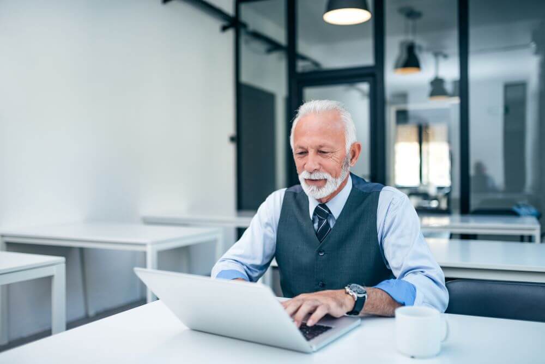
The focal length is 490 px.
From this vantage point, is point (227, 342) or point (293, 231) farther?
point (293, 231)

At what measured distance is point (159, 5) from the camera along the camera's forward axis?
4547 mm

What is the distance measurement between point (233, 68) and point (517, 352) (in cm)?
503

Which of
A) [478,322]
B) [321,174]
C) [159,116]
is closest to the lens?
[478,322]

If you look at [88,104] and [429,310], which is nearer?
[429,310]

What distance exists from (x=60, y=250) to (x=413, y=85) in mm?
3417

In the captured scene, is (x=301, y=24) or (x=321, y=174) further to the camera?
(x=301, y=24)

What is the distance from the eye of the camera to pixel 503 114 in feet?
14.6

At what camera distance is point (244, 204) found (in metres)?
5.62

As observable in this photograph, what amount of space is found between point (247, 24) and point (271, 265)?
13.3 feet

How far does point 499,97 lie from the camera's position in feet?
14.6

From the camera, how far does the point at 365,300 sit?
1192 mm

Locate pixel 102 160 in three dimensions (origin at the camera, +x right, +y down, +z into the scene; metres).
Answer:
(-1.33, -0.17, 3.84)

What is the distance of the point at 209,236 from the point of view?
3.22 m

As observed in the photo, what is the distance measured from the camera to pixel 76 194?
11.8ft

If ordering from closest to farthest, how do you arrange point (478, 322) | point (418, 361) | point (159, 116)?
point (418, 361) < point (478, 322) < point (159, 116)

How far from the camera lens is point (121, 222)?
160 inches

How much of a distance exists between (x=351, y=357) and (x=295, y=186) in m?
0.92

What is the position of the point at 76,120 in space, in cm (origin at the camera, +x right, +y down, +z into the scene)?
(-144, -45, 360)

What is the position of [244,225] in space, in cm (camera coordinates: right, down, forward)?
(-22, 34, 381)

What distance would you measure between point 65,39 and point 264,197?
2.68 m

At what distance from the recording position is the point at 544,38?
14.4 ft

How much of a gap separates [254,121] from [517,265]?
3893mm
